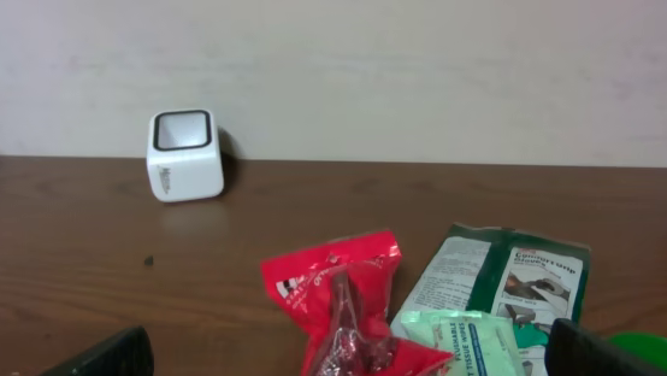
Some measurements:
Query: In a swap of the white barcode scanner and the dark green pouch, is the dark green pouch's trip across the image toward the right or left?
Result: left
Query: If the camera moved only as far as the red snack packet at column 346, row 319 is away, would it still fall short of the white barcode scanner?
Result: yes
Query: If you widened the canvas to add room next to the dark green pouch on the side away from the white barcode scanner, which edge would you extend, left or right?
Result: right
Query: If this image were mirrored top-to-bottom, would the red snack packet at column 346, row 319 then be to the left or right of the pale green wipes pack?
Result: left
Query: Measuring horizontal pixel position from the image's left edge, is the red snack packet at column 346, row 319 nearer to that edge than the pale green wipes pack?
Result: yes
